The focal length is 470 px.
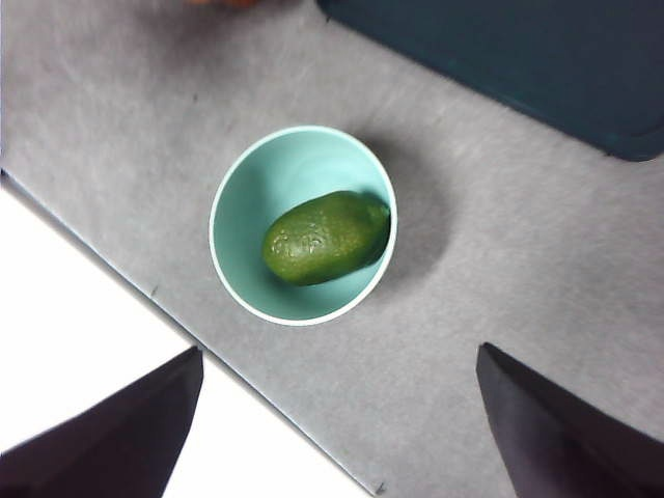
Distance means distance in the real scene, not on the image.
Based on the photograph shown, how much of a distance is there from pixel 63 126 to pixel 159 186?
0.125m

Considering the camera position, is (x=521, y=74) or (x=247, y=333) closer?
(x=521, y=74)

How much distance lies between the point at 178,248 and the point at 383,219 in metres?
0.178

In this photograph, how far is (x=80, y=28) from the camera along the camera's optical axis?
17.02 inches

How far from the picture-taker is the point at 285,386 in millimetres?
326

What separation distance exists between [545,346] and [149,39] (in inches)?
15.39

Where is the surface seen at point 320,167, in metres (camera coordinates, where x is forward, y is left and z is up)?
(0.318, 0.014, 0.055)

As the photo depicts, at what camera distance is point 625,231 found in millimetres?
272

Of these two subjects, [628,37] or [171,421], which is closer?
[171,421]

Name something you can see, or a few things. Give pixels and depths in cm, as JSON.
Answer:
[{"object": "avocado", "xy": [324, 237], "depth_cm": 26.9}]

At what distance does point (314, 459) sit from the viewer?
0.312 m

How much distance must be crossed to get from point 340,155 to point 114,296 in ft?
0.736

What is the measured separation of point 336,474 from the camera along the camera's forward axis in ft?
1.006

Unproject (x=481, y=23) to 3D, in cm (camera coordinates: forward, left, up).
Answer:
(31.1, -9.4, 14.9)

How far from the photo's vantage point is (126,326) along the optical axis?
1.227 ft

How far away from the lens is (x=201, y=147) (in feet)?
1.224

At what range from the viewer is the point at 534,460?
0.308ft

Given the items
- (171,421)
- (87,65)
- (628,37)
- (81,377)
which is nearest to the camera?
(171,421)
